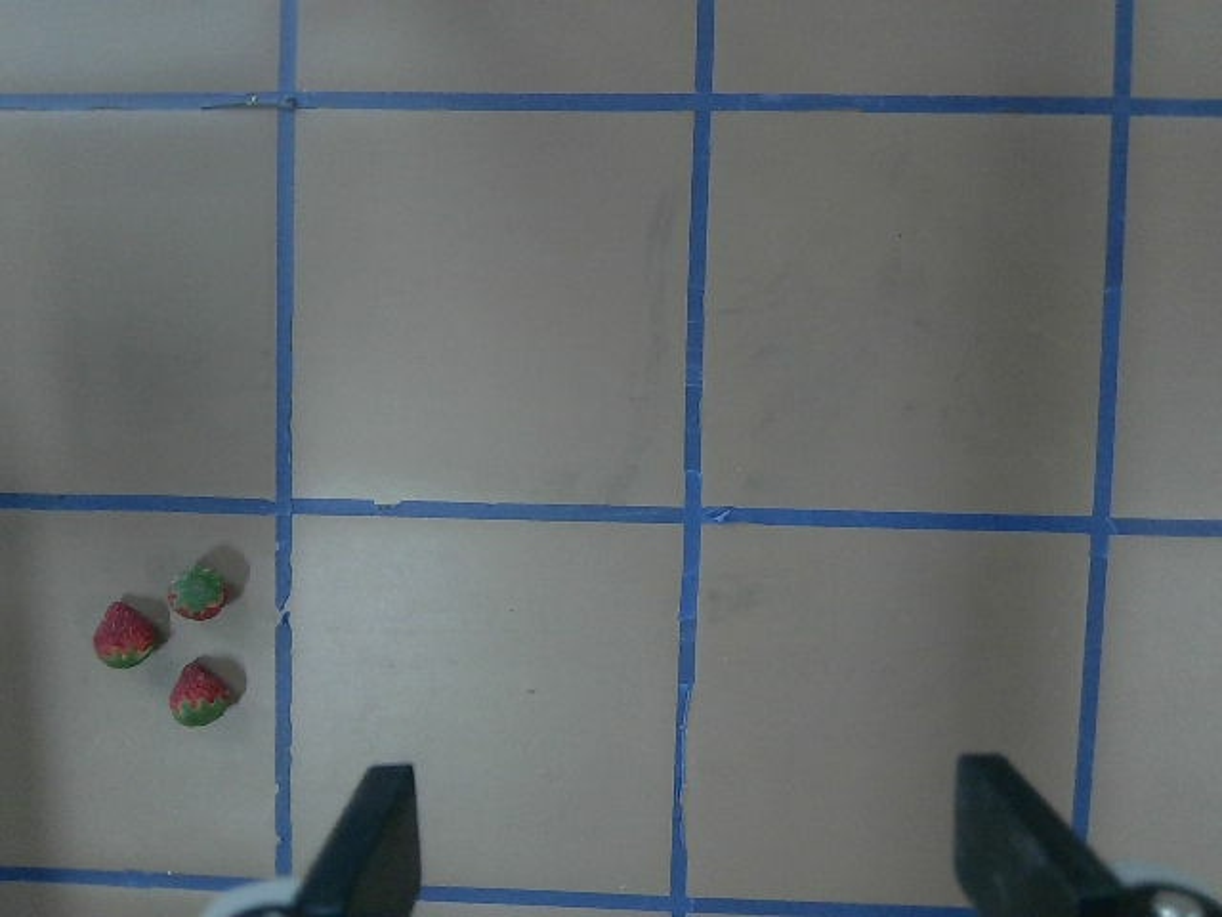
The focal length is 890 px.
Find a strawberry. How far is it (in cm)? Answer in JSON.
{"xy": [125, 639], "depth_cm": 52.1}
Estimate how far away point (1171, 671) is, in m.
0.52
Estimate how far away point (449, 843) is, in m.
0.54
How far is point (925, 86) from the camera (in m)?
0.50
